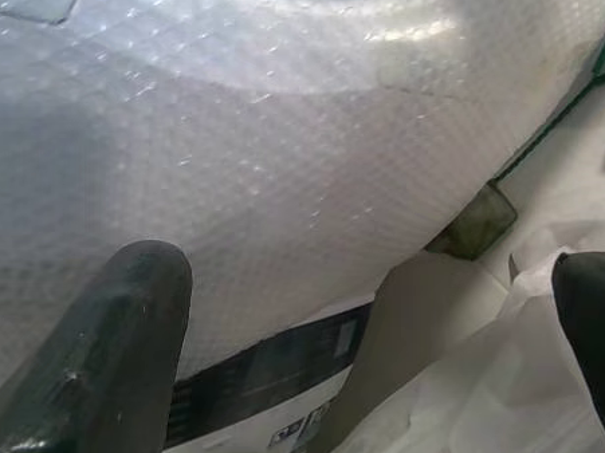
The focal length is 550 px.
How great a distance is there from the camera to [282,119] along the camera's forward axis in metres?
0.23

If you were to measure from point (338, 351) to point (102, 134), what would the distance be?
0.42 meters

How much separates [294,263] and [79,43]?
178 millimetres

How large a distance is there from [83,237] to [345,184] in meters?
0.13

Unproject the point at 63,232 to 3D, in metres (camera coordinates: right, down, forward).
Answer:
(-0.093, 0.002, 0.215)

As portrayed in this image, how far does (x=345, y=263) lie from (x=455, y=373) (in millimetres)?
241

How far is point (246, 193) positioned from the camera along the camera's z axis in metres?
0.25

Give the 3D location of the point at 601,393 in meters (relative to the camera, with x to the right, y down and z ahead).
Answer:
(0.049, 0.027, 0.087)

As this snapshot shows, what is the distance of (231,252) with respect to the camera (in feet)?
0.91

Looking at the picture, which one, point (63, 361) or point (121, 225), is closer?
point (63, 361)

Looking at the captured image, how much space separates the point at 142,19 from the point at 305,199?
0.12 m

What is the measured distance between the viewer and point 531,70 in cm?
32.5

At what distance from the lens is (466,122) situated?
32.4 cm

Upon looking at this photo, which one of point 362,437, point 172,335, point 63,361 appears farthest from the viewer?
point 362,437

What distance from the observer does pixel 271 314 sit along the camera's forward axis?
353mm

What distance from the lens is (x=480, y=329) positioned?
21.25 inches

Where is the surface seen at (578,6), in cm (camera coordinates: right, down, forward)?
(15.9, -12.7, 30.0)

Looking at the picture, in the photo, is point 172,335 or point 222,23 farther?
point 222,23

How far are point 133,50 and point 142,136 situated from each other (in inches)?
1.30

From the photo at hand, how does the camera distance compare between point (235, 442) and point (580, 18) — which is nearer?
point (580, 18)

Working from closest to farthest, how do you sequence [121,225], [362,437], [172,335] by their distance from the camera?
[172,335], [121,225], [362,437]

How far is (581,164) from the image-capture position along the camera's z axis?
0.49 meters

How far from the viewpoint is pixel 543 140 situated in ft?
1.67
